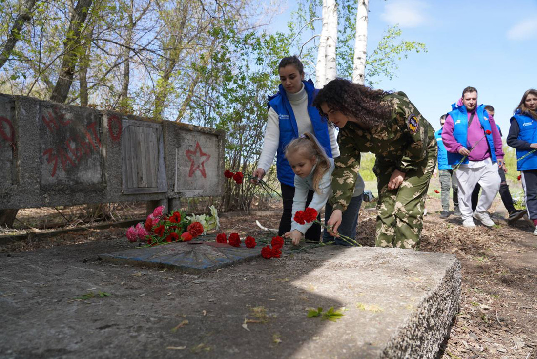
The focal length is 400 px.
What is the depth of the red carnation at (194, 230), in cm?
291.8
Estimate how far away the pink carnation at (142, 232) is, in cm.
300.8
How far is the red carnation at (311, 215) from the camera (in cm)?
251.8
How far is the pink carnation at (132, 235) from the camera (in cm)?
304.1
